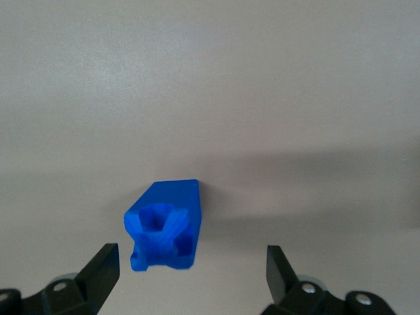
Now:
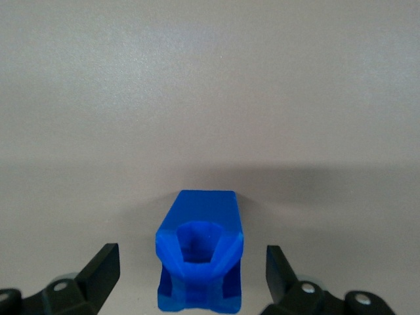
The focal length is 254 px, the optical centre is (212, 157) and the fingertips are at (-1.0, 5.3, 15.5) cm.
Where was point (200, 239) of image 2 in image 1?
[160, 217]
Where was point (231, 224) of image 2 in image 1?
[181, 203]
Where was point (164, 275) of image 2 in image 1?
[134, 246]
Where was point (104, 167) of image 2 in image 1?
[89, 168]
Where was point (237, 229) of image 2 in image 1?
[186, 206]
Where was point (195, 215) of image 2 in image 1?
[156, 199]
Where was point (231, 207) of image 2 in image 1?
[189, 191]
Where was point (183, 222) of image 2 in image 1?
[145, 205]
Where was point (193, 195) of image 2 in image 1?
[162, 185]
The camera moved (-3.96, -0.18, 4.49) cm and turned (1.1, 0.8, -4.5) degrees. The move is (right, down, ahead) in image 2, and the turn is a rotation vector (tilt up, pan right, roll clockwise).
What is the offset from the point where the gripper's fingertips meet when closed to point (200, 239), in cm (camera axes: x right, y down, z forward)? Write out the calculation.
Match in image 1: (160, 217)
Lens distortion: small
With the camera's turn undone = (160, 217) rotated by (-1.1, -0.8, 4.5) degrees = (151, 218)
Disparity in x = 151 - 200 = -49 px
Pixels from centre = 151 - 212 = -61 px
Depth = (focal length × move right - pixels from centre × move ahead) / disparity = (254 × (-3.96) - (-61) × 4.49) / (-49) = (-1005.84 - (-273.89)) / (-49) = -731.95 / (-49) = 14.9 cm
Right of the camera = (x - centre x) × depth / focal length = (200 - 212) × 14.9 / 254 = -0.7 cm
Down from the camera = (y - centre y) × depth / focal length = (239 - 157) × 14.9 / 254 = 4.8 cm
From the fingertips = (right, down, depth) - fingertips = (-0.7, 4.8, 14.9) - (-1.0, 5.3, 15.5) = (0.3, -0.5, -0.6) cm
If I closed now, would that point be between the fingertips? yes
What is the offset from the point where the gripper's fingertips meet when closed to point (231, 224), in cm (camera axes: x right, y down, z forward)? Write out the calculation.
Match in image 1: (181, 203)
Lens distortion: small
With the camera's turn undone = (181, 203) rotated by (-1.1, -0.8, 4.5) degrees = (174, 205)
Disparity in x = 174 - 231 = -57 px
Pixels from centre = 174 - 212 = -38 px
Depth = (focal length × move right - pixels from centre × move ahead) / disparity = (254 × (-3.96) - (-38) × 4.49) / (-57) = (-1005.84 - (-170.62)) / (-57) = -835.22 / (-57) = 14.7 cm
Right of the camera = (x - centre x) × depth / focal length = (231 - 212) × 14.7 / 254 = 1.1 cm
Down from the camera = (y - centre y) × depth / focal length = (224 - 157) × 14.7 / 254 = 3.9 cm
From the fingertips = (right, down, depth) - fingertips = (1.1, 3.9, 14.7) - (-1.0, 5.3, 15.5) = (2.1, -1.4, -0.8) cm
If I closed now, would that point be between the fingertips? maybe
